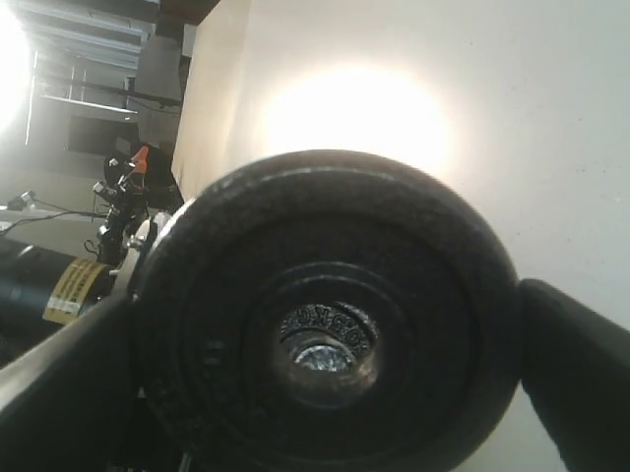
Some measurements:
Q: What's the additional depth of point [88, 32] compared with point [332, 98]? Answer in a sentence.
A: Subtracting the depth of point [332, 98] from that of point [88, 32] gives 2.935 meters.
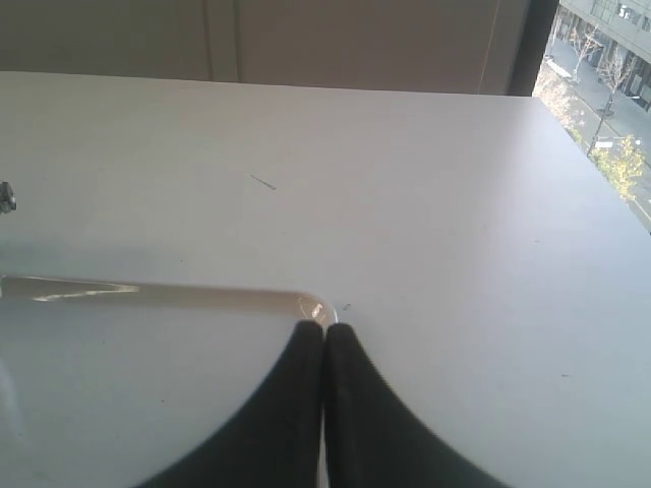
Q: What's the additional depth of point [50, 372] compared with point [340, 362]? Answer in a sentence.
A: Subtracting the depth of point [340, 362] from that of point [50, 372] gives 0.224 meters.
